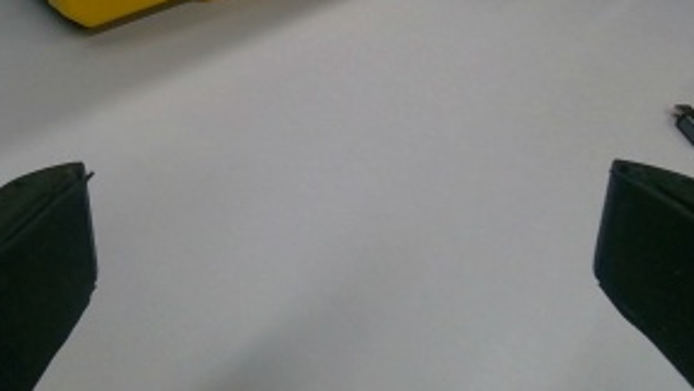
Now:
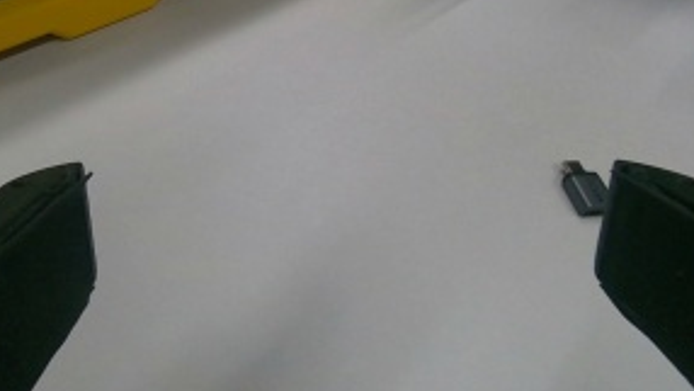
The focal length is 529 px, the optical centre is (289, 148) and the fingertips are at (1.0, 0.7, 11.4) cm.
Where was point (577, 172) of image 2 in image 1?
[691, 113]
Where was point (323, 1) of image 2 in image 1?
out of view
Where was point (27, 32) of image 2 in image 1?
out of view
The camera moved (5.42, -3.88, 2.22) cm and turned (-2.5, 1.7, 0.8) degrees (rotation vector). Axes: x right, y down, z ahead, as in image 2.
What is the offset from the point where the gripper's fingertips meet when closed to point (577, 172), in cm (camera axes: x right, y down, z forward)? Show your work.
Match in image 1: (691, 113)
Lens distortion: small
Corrected for the turn = (691, 113) rotated by (2.5, -1.7, -0.8) degrees = (668, 85)
Parallax in x = 668 − 577 = 91 px
Pixels from centre = 668 − 289 = 379 px
Depth = (focal length × move right − pixels from centre × move ahead) ÷ parallax = (529 × 5.42 − 379 × 2.22) ÷ 91 = (2867.18 − 841.38) ÷ 91 = 2025.8 ÷ 91 = 22.3 cm
Right of the camera ≈ 12.3 cm
Down from the camera ≈ 1.0 cm
Offset = (right, down, depth) − fingertips = (12.3, 1.0, 22.3) − (1.0, 0.7, 11.4) = (11.3, 0.3, 10.9) cm
Between the fingers? no
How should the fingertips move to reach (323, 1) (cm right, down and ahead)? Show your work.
Match in image 1: out of view, so can't triangulate
Depth by eye ≈ 30.4 cm
Right of the camera = (x − centre x) × depth ÷ focal length = (323 − 289) × 30.4 ÷ 529 = 2.0 cm
Down from the camera = (y − centre y) × depth ÷ focal length = (1 − 148) × 30.4 ÷ 529 = -8.4 cm
Offset = (right, down, depth) − fingertips = (2.0, -8.4, 30.4) − (1.0, 0.7, 11.4) = (1.0, -9.1, 19.0) cm
Between the fingers? no
